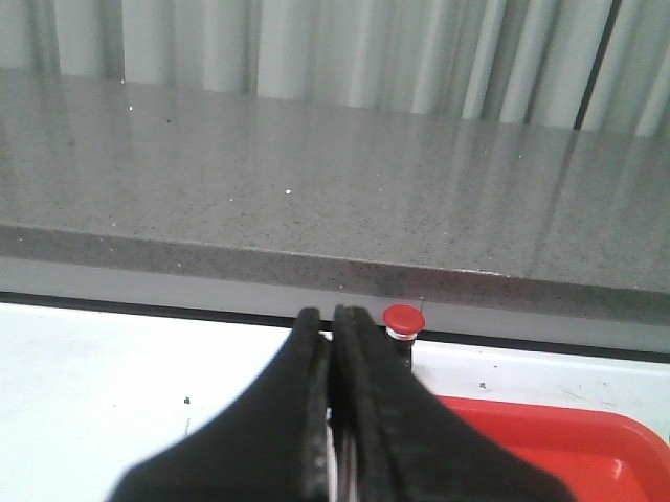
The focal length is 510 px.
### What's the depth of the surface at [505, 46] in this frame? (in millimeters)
1097mm.

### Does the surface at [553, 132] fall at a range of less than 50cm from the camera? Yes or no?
No.

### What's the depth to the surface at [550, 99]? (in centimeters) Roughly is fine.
112cm.

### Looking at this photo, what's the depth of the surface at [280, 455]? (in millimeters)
64mm.

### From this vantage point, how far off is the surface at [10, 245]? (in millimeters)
528mm.

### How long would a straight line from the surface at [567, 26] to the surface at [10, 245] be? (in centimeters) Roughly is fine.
106cm.

